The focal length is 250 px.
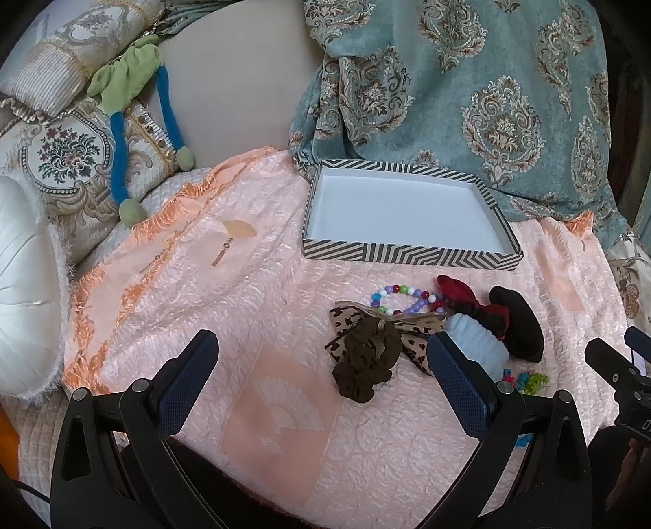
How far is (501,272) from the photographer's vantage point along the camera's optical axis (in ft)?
1.015

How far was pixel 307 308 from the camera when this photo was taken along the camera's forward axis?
0.897ft

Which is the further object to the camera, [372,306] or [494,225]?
[494,225]

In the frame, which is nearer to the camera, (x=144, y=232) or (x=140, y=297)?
(x=140, y=297)

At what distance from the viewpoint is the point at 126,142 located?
0.449 meters

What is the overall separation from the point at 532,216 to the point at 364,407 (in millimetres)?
496

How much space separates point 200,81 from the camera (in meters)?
0.498

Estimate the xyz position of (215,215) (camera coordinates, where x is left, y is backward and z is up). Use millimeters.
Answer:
(189, -410, 91)

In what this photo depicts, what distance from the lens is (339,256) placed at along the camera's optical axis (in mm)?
329

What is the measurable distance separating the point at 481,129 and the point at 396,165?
0.219 meters

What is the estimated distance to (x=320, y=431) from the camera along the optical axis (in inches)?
7.23

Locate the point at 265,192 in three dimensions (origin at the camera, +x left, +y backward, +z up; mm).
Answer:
(106, -451, 139)

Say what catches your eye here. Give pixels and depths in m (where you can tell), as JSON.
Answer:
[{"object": "striped box", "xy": [411, 256], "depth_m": 0.314}, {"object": "multicolour bead bracelet", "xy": [401, 297]}, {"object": "brown scrunchie", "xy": [364, 362], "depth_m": 0.210}]

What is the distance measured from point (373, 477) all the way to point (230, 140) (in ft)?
2.504

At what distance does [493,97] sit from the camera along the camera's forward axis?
0.353 metres

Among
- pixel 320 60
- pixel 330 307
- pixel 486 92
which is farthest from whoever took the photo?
pixel 320 60

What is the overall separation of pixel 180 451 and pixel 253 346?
133 mm

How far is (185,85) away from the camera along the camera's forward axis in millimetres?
507
